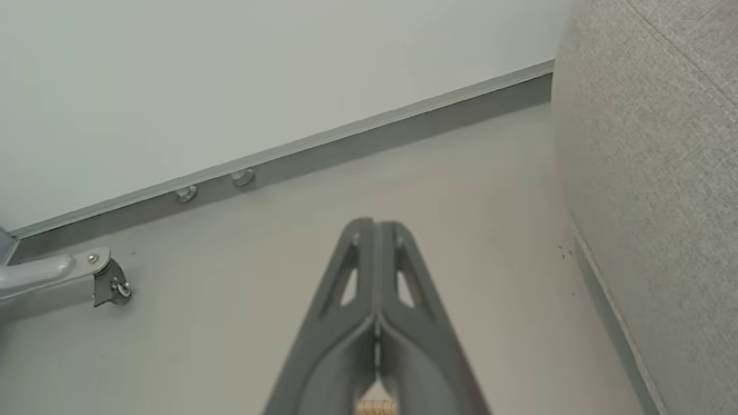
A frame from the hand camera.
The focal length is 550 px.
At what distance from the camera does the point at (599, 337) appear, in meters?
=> Close to 0.503 m.
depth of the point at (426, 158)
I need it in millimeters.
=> Looks like 749 mm.
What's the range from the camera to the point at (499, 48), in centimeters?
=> Around 67.3 cm.
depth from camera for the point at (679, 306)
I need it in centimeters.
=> 26.5 cm.
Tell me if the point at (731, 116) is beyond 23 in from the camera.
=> no
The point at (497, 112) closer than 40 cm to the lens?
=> no
